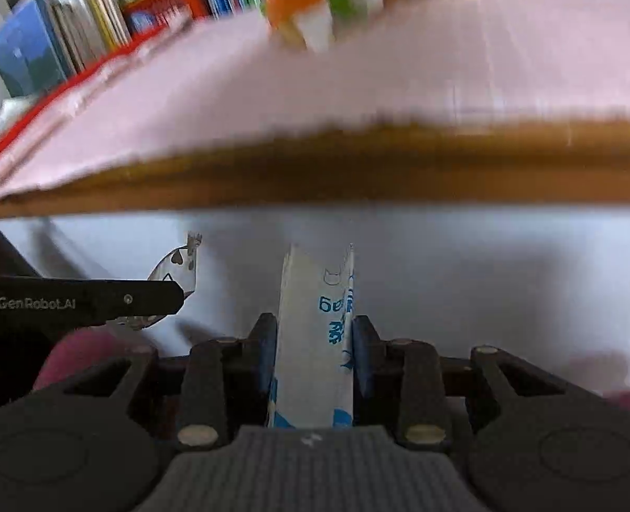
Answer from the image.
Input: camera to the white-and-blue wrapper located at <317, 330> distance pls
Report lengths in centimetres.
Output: Approx. 12.8 centimetres
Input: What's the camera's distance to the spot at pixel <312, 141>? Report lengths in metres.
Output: Approx. 0.198 metres
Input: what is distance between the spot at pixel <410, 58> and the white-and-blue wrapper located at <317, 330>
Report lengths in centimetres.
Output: Approx. 18.7 centimetres
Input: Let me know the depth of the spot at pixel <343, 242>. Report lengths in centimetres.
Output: Approx. 30.1 centimetres
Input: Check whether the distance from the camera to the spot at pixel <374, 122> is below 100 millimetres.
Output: No
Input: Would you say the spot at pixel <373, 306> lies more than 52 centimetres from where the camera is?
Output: No
